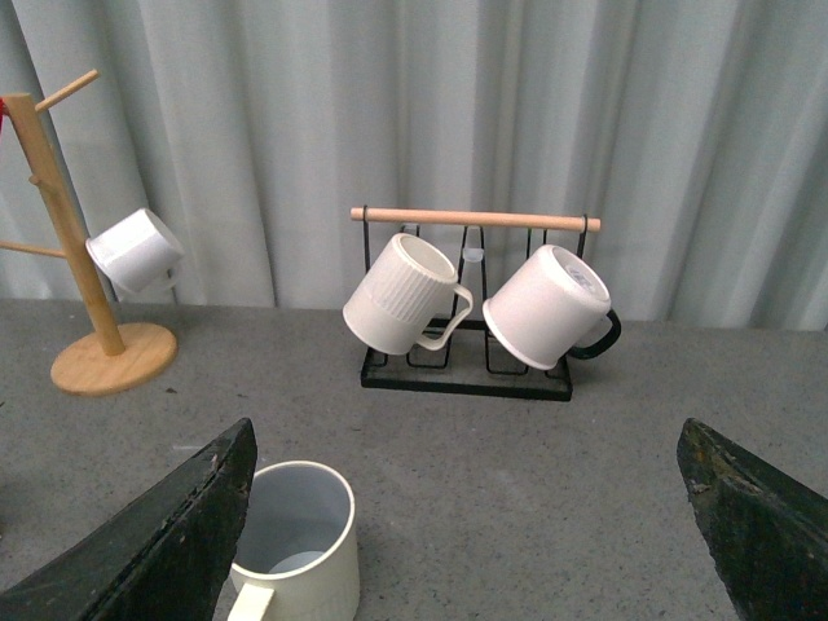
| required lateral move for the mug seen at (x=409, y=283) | Left. |
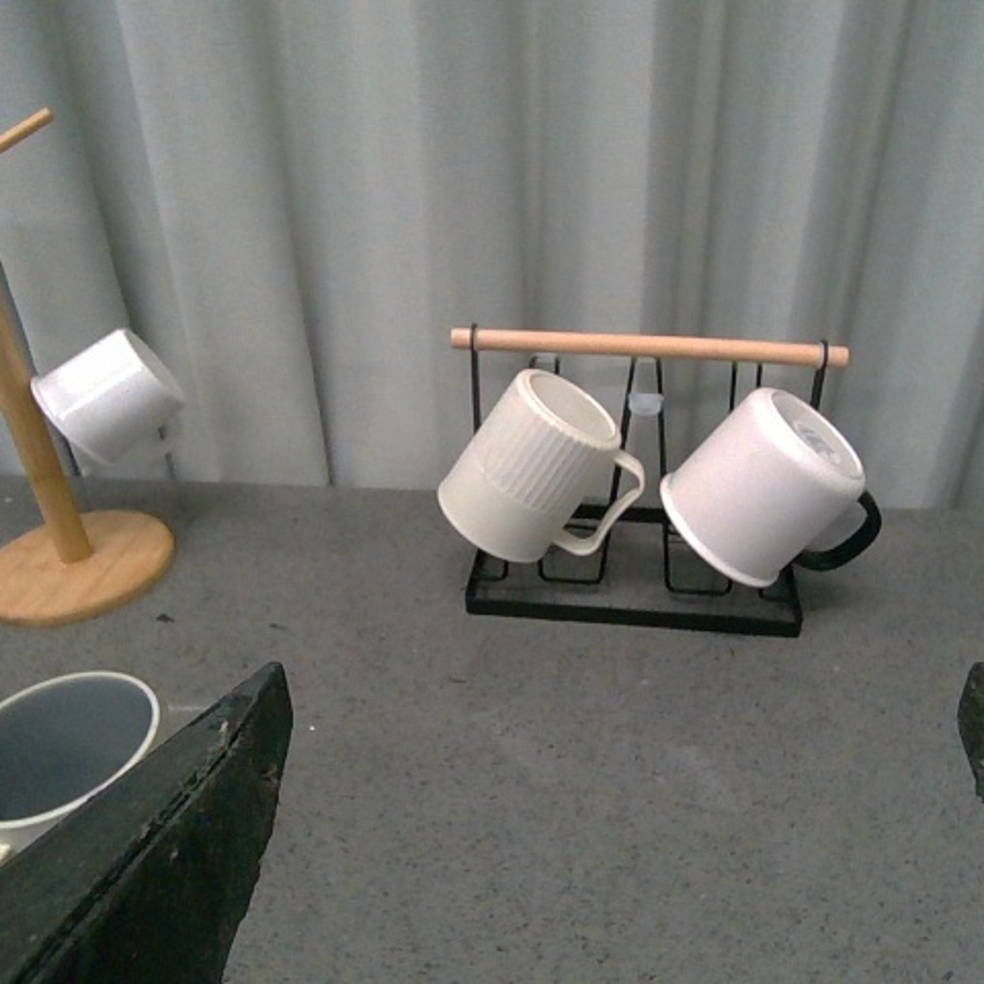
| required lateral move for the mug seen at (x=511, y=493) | Left. |
